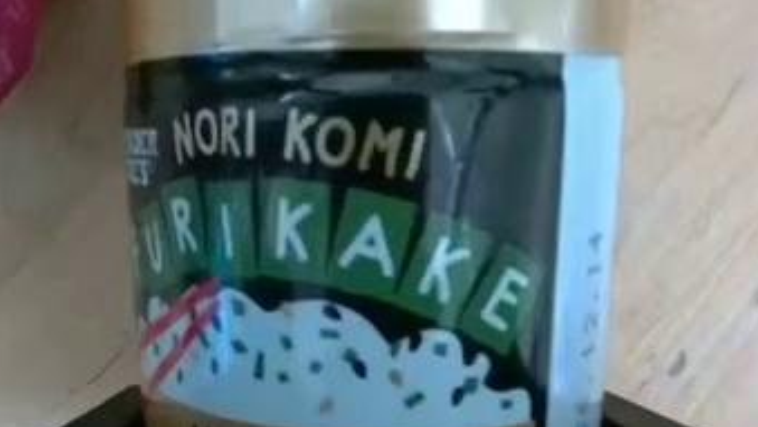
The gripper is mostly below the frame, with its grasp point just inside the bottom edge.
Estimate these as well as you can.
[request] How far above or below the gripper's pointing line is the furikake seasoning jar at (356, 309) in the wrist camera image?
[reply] 31 mm up
